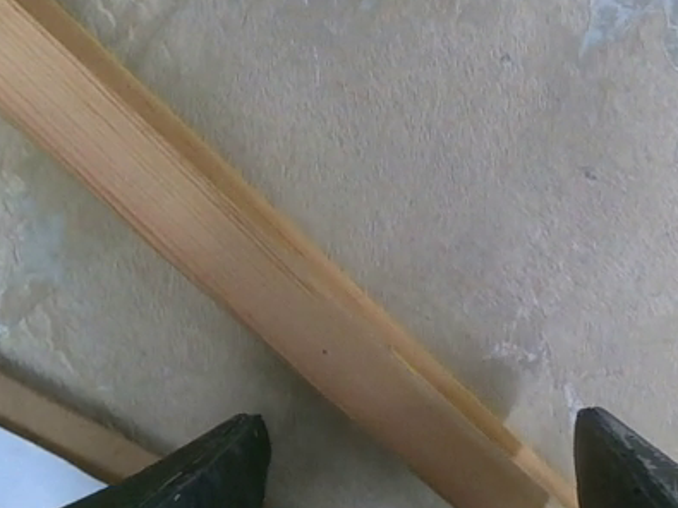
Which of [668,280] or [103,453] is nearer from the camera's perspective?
[103,453]

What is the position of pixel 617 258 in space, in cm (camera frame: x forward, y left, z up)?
(16.5, -6.5, -0.1)

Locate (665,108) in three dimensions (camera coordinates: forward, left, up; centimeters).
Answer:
(16.5, -7.6, 3.4)

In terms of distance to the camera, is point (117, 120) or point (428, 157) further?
point (428, 157)

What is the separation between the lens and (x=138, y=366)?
14.9cm

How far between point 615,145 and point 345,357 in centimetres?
8.0

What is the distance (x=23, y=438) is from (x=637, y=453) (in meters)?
0.108

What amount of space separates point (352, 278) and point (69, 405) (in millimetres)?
59

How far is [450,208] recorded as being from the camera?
6.20 inches

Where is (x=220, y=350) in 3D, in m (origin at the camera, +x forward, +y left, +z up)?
(0.152, 0.023, -0.019)

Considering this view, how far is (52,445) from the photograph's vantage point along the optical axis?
14.3 cm

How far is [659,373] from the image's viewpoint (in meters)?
0.168

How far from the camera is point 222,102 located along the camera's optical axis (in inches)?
5.88

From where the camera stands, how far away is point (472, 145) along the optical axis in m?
0.158

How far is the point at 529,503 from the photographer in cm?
14.4

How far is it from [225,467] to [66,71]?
68 mm

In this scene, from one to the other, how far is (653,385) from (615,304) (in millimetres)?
23

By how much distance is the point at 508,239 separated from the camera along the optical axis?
6.30 inches

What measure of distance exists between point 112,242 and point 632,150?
0.113 metres

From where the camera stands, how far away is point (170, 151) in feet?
0.430
